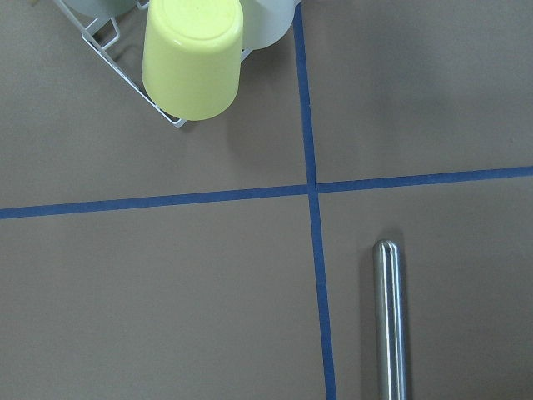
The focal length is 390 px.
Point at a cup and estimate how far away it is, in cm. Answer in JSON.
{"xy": [193, 39], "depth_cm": 23.0}
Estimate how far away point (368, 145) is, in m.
0.387
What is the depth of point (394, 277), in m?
0.365
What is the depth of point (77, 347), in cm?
37.4
